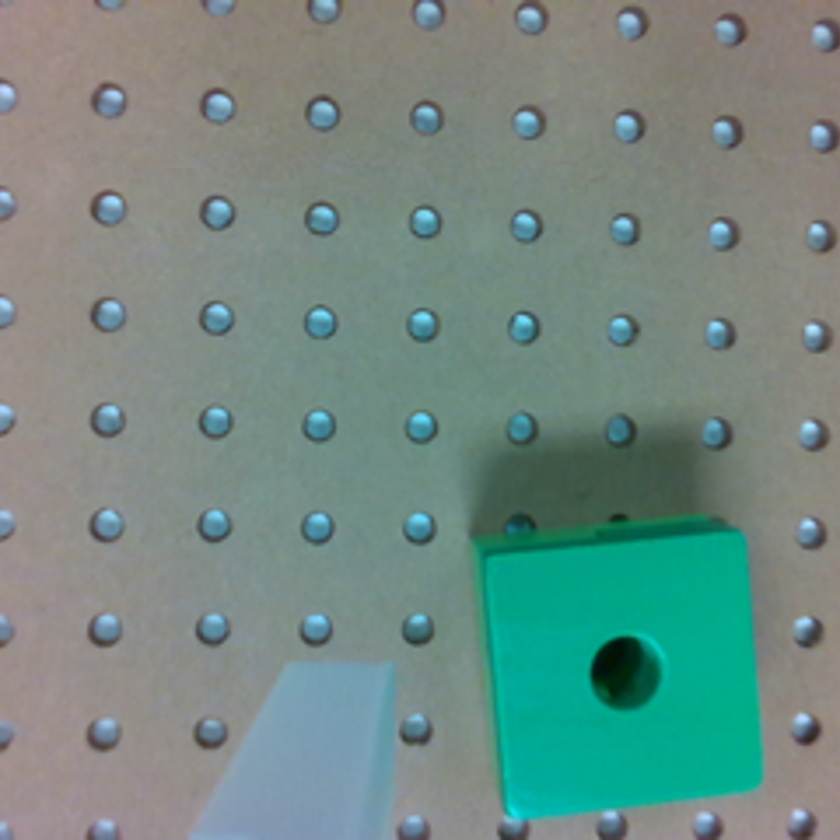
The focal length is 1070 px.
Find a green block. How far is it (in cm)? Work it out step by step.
Location: (617, 624)
Edge pixels: (491, 679), (752, 652)
Apparent size = √((752 - 491)² + (679 - 652)²) = 262 px
Actual size ≈ 6.0 cm
Distance from the camera = focal length × actual size / apparent size = 1070 × 6.0 / 262 = 24.5 cm
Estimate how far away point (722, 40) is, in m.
0.27
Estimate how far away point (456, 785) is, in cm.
27.2
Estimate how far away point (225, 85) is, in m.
0.26
